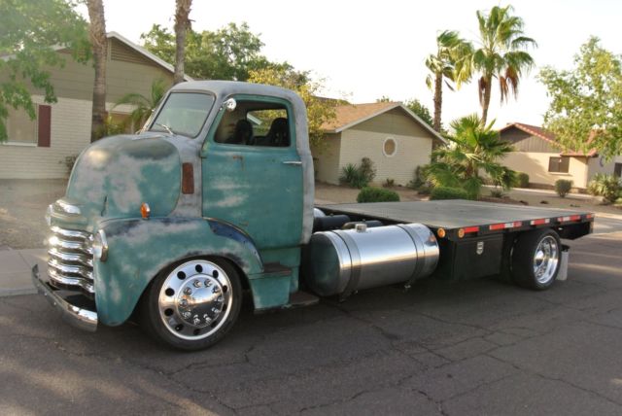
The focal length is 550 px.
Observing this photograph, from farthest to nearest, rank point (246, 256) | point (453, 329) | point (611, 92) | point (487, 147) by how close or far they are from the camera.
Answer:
point (611, 92) > point (487, 147) > point (453, 329) > point (246, 256)

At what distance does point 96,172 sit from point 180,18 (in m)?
12.0

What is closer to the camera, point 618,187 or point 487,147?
point 487,147

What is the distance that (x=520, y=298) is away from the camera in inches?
279

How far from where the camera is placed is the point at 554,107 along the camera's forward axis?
962 inches

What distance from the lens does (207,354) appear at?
4.70 metres

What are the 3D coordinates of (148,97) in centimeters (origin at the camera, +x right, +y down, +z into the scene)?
(-598, -405, 2016)

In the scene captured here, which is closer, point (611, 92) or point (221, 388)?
point (221, 388)

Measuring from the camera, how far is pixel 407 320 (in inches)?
236

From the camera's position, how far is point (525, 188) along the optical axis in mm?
37812

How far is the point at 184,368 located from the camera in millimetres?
4387

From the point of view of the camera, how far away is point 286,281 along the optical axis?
5145 millimetres

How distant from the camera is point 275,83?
21.5 metres

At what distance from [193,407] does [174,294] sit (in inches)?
41.9

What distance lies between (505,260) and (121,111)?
16.2m

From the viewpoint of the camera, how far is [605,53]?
902 inches

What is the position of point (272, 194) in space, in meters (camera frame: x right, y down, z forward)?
(-0.36, -0.12, 5.20)

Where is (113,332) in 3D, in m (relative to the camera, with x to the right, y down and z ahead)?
(-1.83, 1.15, 5.07)

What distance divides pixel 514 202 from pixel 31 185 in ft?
56.1

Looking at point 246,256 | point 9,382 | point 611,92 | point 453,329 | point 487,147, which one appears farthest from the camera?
point 611,92

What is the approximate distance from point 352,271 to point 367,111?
22562 millimetres

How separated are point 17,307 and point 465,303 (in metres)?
5.10

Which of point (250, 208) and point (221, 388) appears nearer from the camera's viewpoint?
point (221, 388)
